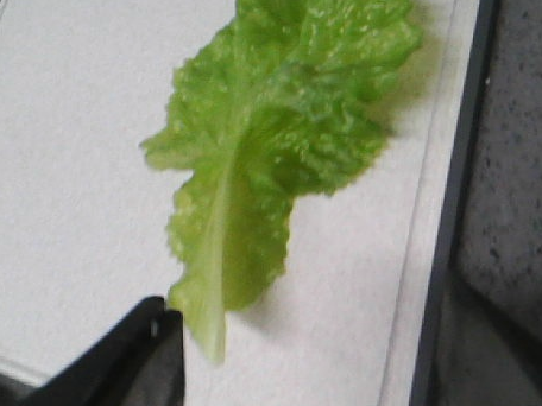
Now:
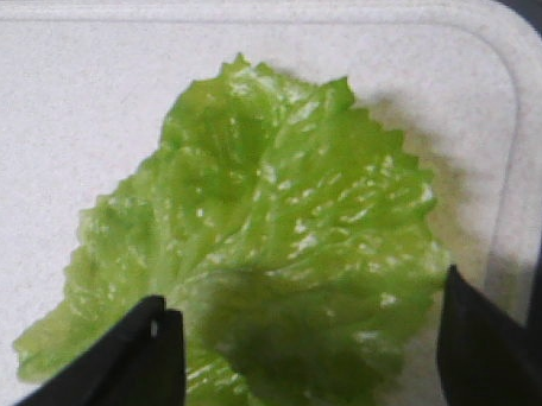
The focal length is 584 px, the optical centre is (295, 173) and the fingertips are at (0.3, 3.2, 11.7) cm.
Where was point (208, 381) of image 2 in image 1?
[277, 143]
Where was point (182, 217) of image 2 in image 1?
[254, 51]
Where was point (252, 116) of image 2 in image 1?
out of view
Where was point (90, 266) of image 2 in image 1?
[184, 102]
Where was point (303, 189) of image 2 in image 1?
[333, 16]
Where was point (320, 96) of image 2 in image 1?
out of view
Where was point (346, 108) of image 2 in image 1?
out of view
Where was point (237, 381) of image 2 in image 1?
[296, 141]
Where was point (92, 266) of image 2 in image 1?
[185, 102]
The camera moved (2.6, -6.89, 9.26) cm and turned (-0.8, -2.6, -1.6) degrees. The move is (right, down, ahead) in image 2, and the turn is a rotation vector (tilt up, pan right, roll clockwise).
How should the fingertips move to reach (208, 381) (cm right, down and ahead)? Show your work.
Same point in image 1: (277, 143)
Lens distortion: small
Corrected for the turn = (277, 143) rotated by (0.8, 2.6, 1.6) degrees = (304, 135)
Disparity in y = 135 - 381 = -246 px
Pixels from centre = 135 - 173 = -38 px
Depth = (focal length * move down - pixels from centre * move ahead) / disparity = (584 * (-6.89) - (-38) * 9.26) / (-246) = (-4023.76 - (-351.88)) / (-246) = -3671.88 / (-246) = 14.9 cm
Right of the camera = (x - centre x) * depth / focal length = (208 - 295) * 14.9 / 584 = -2.2 cm
Down from the camera = (y - centre y) * depth / focal length = (381 - 173) * 14.9 / 584 = 5.3 cm
From the fingertips = (right, down, depth) - fingertips = (-2.2, 5.3, 14.9) - (0.3, 3.2, 11.7) = (-2.5, 2.1, 3.2) cm
Between the fingers? no
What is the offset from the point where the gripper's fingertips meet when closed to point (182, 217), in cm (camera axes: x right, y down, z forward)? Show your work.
Same point in image 1: (254, 51)
Lens distortion: small
Corrected for the turn = (254, 51) rotated by (0.8, 2.6, 1.6) degrees = (284, 42)
Disparity in y = 42 - 217 = -175 px
Pixels from centre = 42 - 173 = -131 px
Depth = (focal length * move down - pixels from centre * move ahead) / disparity = (584 * (-6.89) - (-131) * 9.26) / (-175) = (-4023.76 - (-1213.06)) / (-175) = -2810.7 / (-175) = 16.1 cm
Right of the camera = (x - centre x) * depth / focal length = (182 - 295) * 16.1 / 584 = -3.1 cm
Down from the camera = (y - centre y) * depth / focal length = (217 - 173) * 16.1 / 584 = 1.2 cm
From the fingertips = (right, down, depth) - fingertips = (-3.1, 1.2, 16.1) - (0.3, 3.2, 11.7) = (-3.4, -2.0, 4.4) cm
Between the fingers? no
